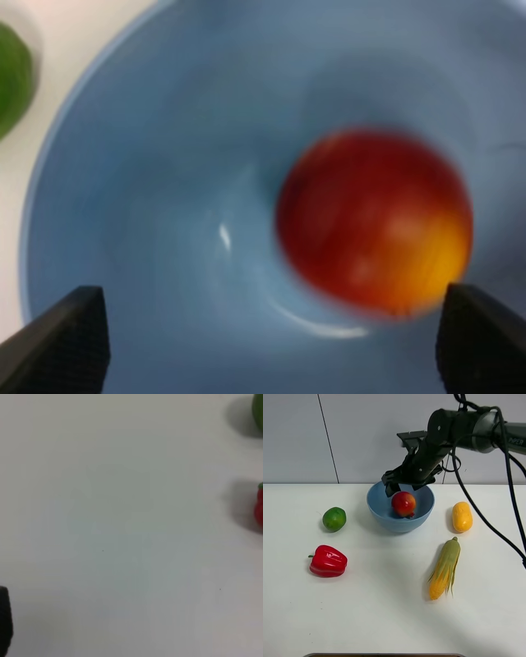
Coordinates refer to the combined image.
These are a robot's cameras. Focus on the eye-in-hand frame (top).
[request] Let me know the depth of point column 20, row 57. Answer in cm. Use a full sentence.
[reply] Relative to the camera, point column 20, row 57 sits at a depth of 23.5 centimetres.
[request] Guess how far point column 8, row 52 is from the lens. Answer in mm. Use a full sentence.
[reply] Point column 8, row 52 has a depth from the camera of 227 millimetres.
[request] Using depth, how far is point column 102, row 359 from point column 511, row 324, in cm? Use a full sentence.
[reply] The actual distance between point column 102, row 359 and point column 511, row 324 is close to 8.7 centimetres.
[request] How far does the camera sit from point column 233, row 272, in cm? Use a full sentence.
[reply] The distance between the lens and point column 233, row 272 is 24.5 centimetres.
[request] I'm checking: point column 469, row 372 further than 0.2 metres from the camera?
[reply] no
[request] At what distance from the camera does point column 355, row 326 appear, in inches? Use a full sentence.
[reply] Point column 355, row 326 has a depth from the camera of 9.7 inches.
